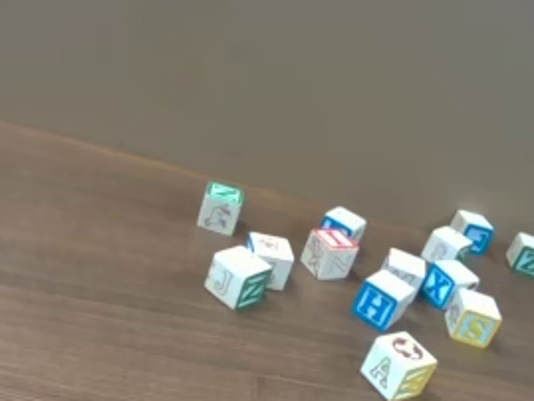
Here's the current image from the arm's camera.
- Edge to edge, how wide is the W-marked cube at column 398, row 368, in millimetres? Answer in JSON.
- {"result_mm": 43}
- distance camera the W-marked cube at column 398, row 368
[millimetres] Answer in JSON.
- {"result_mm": 393}
